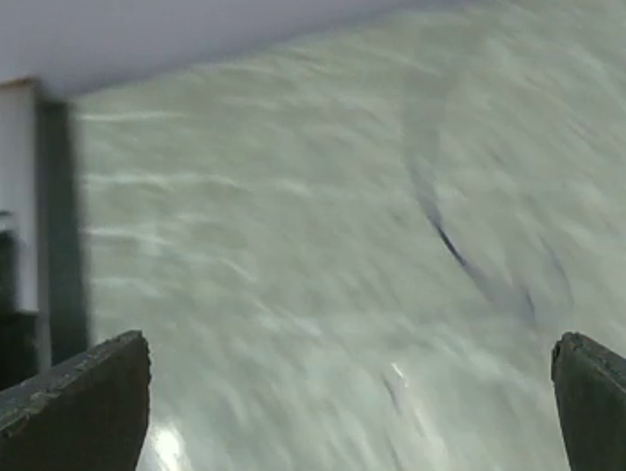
Q1. From the camera, how far is the surface at 493,318 (m)? Answer in JSON.
A1. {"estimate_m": 0.489}

Q2. How far back from the lens is the surface at 11,107 (m)? Answer in JSON.
A2. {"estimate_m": 0.696}

Q3. Depth of the surface at 9,452 from the viewer (m)? Answer in JSON.
A3. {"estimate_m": 0.096}

